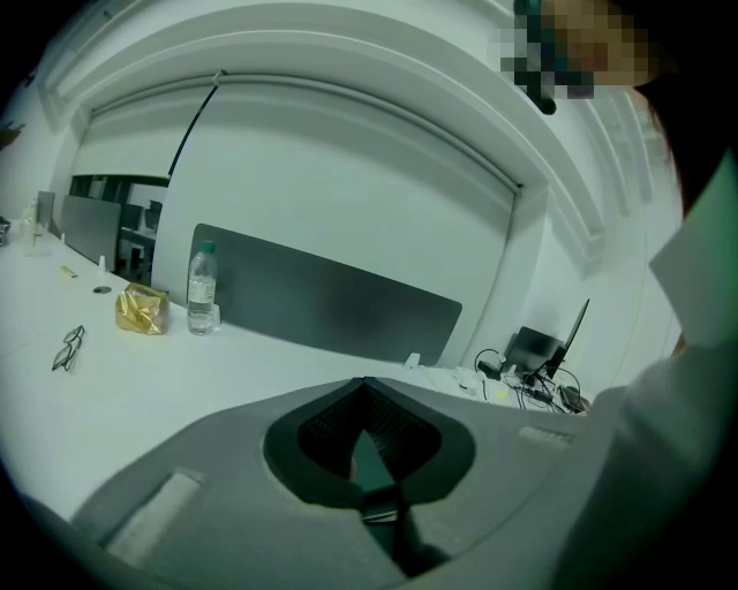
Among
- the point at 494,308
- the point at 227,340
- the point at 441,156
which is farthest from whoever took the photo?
the point at 494,308

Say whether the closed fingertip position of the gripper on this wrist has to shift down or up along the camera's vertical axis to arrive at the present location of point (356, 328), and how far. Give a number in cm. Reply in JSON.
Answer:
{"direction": "down", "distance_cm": 4.9}

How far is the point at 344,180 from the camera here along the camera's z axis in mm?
639

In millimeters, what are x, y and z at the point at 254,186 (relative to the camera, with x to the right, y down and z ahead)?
(-462, -439, 573)

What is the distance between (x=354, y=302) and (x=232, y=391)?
33.9cm

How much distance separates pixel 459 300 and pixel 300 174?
0.952 meters

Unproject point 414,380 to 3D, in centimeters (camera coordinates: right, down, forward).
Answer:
(14.0, 26.1, 47.4)

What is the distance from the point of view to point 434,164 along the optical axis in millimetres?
684

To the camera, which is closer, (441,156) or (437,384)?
(437,384)

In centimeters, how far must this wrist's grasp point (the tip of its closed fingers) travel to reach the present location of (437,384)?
49.2

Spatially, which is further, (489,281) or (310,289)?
(489,281)

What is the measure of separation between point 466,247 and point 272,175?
94.8 cm

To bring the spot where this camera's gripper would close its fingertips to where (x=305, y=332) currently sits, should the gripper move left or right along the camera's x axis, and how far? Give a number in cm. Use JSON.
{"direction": "left", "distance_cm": 18.0}

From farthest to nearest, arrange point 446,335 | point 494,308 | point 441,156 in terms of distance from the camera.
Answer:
point 494,308 > point 441,156 > point 446,335

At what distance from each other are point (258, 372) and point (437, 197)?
0.924 meters

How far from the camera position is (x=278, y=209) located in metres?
0.617

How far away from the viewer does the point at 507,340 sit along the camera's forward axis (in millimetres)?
715

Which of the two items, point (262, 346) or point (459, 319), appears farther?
point (459, 319)

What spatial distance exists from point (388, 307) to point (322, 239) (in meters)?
0.402

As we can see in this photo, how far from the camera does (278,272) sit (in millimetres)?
408

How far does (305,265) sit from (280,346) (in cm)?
22.8

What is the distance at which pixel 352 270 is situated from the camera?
0.440 metres

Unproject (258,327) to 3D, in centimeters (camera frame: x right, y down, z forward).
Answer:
(-30.1, 9.8, 43.5)

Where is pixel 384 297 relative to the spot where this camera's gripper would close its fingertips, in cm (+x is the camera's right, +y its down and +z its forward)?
(4.0, -4.0, 36.3)

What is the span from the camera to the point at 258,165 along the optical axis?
556 mm

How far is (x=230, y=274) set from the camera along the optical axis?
1.260ft

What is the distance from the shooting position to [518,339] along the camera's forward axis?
65.0 cm
